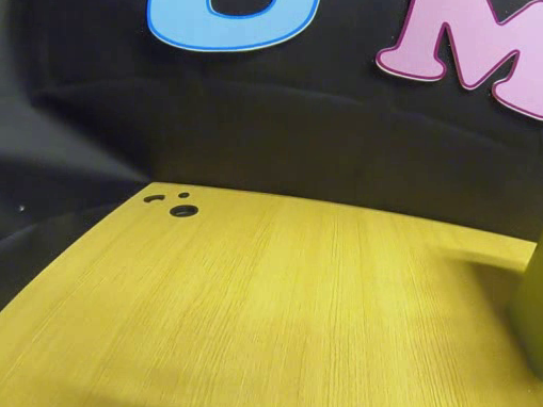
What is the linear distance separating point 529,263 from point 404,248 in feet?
0.76

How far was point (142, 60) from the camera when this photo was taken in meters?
0.56

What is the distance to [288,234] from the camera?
1.946 feet

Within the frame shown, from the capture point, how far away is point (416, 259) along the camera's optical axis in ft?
1.78

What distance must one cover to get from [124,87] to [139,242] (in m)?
0.34

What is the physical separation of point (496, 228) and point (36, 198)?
3.297 feet

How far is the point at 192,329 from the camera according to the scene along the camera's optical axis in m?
0.35

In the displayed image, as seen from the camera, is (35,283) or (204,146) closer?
(35,283)

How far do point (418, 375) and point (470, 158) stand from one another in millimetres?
464

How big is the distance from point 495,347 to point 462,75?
0.49 m

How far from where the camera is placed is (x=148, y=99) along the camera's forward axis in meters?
0.61

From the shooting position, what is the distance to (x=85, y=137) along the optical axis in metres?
0.66

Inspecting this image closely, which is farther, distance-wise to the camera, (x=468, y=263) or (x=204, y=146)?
(x=204, y=146)

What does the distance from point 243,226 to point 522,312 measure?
485 millimetres

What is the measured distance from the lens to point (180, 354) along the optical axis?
315 mm

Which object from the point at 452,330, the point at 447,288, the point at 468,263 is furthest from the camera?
the point at 468,263

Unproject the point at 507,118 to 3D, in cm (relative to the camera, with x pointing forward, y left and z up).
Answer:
(49.8, -40.6, 20.5)

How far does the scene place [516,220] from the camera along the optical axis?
60.3 cm

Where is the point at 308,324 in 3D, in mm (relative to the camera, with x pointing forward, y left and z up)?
(374, -43, -160)

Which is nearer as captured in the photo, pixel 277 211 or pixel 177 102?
pixel 177 102

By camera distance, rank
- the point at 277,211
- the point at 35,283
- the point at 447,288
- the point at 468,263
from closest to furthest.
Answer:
the point at 35,283 < the point at 447,288 < the point at 468,263 < the point at 277,211

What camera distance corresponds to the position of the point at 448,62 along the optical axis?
1.569 feet

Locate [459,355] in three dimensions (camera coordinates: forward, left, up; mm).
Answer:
(325, -226, -196)
